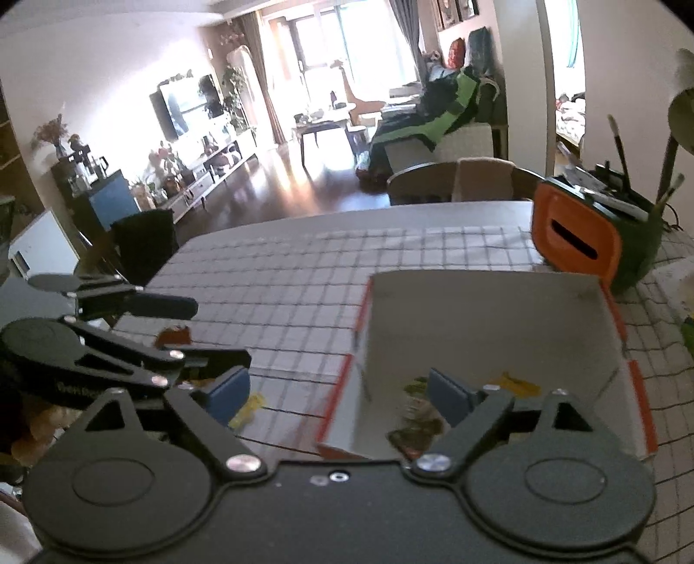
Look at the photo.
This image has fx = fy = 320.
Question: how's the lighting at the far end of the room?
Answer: it's very bright and washed out by daylight from the window.

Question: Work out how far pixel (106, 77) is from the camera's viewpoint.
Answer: It's 1922mm away.

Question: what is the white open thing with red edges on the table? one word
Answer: box

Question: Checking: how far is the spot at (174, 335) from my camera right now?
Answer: The camera is 444mm from the spot at (174, 335).

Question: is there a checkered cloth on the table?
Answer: yes, there is

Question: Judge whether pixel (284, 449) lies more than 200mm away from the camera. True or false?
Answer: true

